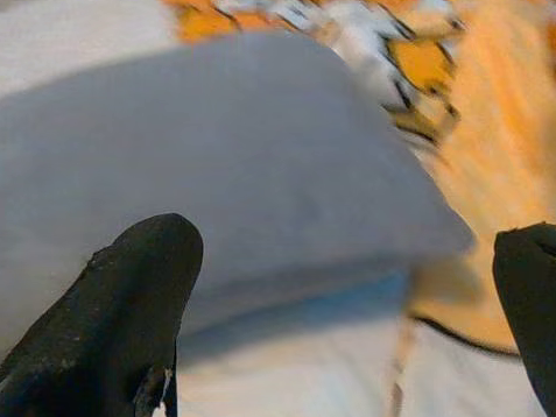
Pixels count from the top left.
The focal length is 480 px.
(1) For this image, determine the depth of the spot at pixel [551, 292]. Report lengths in cm.
Solution: 7.9 cm.
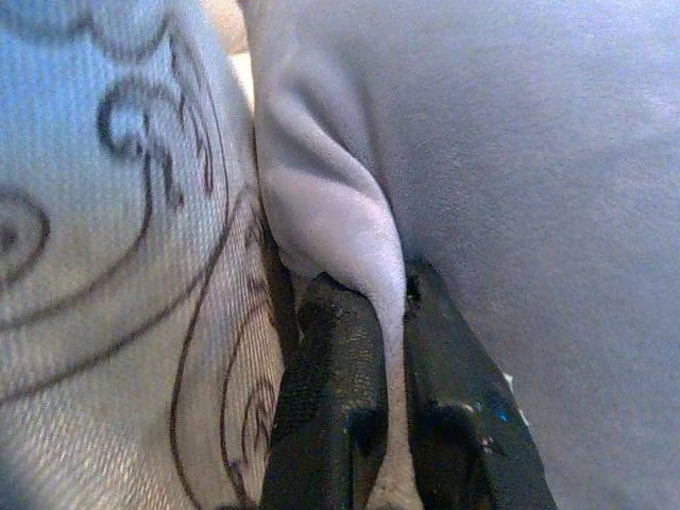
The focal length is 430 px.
(2) For this image, determine the depth of the spot at pixel [224, 201]. Report lengths in cm.
Solution: 10.2 cm.
